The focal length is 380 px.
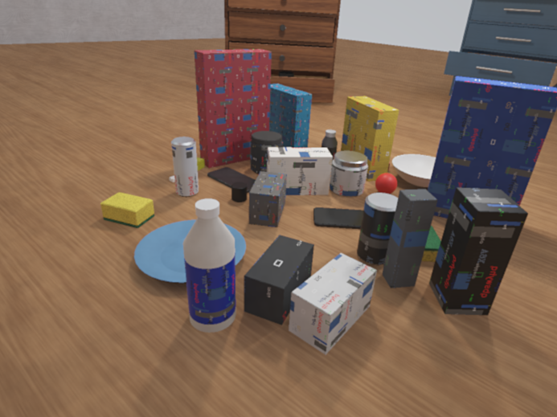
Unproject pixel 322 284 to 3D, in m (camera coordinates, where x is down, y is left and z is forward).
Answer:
(0.107, -0.063, 0.536)

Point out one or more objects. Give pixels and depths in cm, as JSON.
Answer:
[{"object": "can", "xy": [376, 227], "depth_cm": 65.9}, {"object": "phone", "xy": [337, 218], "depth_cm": 83.1}, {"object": "box", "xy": [475, 250], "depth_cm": 53.3}]

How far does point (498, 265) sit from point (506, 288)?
144 mm

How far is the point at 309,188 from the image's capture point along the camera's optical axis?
0.932 meters

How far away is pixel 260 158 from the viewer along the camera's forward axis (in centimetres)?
101.1

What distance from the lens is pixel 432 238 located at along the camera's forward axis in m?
0.729

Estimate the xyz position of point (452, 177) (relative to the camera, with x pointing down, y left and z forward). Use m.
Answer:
(-0.068, -0.385, 0.820)

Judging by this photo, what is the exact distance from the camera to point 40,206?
84.0 cm

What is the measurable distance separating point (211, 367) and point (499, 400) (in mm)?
364

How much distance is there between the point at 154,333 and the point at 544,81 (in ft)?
6.268

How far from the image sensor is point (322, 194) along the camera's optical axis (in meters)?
0.945

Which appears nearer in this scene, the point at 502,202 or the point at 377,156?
the point at 502,202

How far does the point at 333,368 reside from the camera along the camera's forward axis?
501 mm

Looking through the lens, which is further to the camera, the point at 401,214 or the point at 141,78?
the point at 141,78

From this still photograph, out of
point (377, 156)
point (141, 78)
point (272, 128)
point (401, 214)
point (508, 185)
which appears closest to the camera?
point (401, 214)

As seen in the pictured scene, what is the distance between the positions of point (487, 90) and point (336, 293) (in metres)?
0.521

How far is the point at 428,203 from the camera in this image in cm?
56.9

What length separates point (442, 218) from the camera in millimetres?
863
